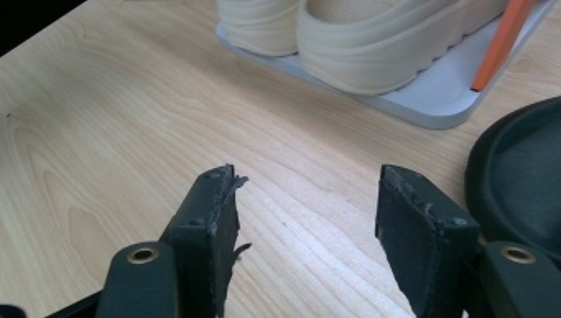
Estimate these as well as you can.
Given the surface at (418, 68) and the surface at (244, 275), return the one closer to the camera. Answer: The surface at (244, 275), it seems.
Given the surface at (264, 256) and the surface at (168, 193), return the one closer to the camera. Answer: The surface at (264, 256), it seems.
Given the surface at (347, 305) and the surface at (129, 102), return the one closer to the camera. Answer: The surface at (347, 305), it seems.
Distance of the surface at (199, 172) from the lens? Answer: Approximately 25.7 centimeters.
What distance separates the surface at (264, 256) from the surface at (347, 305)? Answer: Roughly 5.5 centimeters.
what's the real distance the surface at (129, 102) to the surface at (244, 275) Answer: Estimated: 21.0 centimeters.
